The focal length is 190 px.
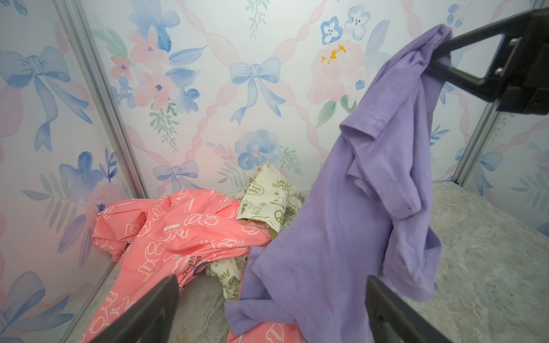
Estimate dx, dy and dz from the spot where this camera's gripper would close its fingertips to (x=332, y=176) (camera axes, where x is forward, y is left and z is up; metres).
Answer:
(0.131, -0.074, 0.050)

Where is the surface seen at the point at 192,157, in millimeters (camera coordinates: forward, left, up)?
(626, 253, 55)

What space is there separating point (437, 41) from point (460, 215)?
1.986ft

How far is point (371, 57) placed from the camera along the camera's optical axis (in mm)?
559

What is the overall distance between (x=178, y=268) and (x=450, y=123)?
3.012 ft

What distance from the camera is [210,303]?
377 millimetres

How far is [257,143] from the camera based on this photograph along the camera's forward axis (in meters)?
0.631

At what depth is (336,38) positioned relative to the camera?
528mm

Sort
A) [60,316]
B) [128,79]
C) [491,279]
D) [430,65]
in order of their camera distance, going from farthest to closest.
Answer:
[128,79]
[491,279]
[60,316]
[430,65]

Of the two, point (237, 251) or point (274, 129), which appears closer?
point (237, 251)

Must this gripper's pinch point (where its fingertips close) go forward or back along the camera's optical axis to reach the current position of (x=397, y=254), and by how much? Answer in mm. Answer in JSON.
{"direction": "forward", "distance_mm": 98}

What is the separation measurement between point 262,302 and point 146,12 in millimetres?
628

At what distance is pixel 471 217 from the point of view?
1.874 feet

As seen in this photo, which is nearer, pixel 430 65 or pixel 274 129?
pixel 430 65

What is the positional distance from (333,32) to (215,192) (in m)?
0.524

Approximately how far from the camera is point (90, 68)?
0.461m

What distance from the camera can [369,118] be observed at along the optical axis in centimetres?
19.8

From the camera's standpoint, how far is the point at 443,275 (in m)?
0.419

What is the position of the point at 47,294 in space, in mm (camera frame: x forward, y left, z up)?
(354, 413, -204)

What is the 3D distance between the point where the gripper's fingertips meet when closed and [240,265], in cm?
29.7

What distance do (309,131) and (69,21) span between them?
0.635m

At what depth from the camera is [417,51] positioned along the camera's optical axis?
0.204 m

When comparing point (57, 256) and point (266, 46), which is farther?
point (266, 46)

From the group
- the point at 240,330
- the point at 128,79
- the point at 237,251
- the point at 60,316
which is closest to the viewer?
the point at 240,330

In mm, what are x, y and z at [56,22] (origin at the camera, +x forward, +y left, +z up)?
(409, 453, 306)

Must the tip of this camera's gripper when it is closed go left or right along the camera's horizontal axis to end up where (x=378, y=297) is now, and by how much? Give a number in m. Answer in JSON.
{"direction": "right", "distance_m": 0.046}

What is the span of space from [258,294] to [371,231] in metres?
0.180
